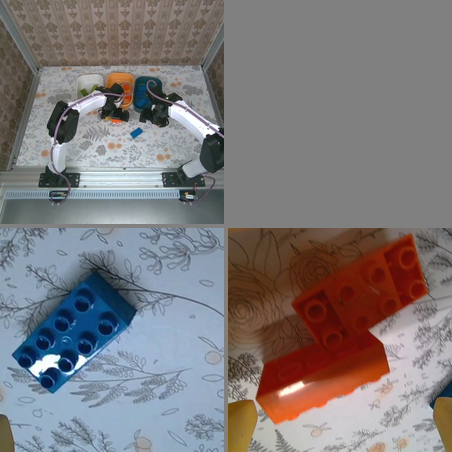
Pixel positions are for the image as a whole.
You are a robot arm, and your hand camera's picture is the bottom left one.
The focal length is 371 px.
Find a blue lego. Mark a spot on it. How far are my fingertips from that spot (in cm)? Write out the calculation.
Where the fingertips would meet: at (145, 429), depth ≈ 9.3 cm
Blue lego: at (74, 332), depth ≈ 18.6 cm
Ahead = object depth − fingertip depth = 18.6 − 9.3 = 9.3 cm
Right of the fingertips ≈ -3.4 cm
Down from the fingertips ≈ -1.4 cm
Distance = √(ahead² + right² + down²) = √(9.3² + (-3.4)² + (-1.4)²) = 10.0 cm
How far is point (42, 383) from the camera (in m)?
0.196
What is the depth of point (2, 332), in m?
0.219
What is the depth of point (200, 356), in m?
0.199
